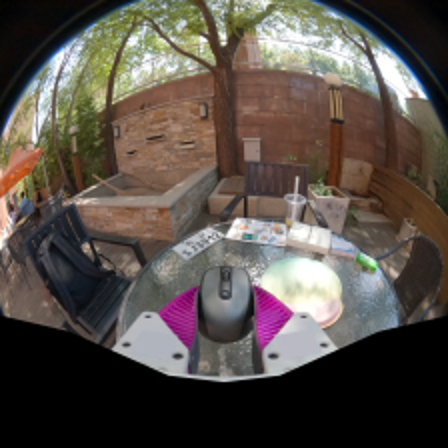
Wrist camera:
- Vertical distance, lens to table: 14 in.
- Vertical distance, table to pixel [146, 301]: 0 in.
